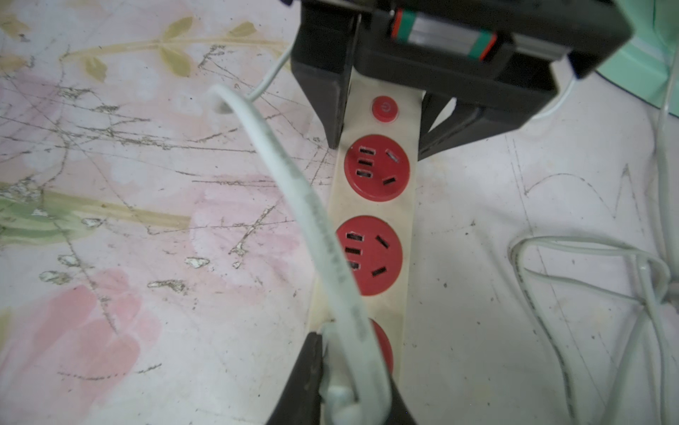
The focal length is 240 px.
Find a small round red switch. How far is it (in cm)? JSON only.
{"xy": [385, 108], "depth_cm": 13.8}
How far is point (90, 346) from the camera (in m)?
0.122
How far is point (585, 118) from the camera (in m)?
0.199
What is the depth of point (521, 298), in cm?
15.4
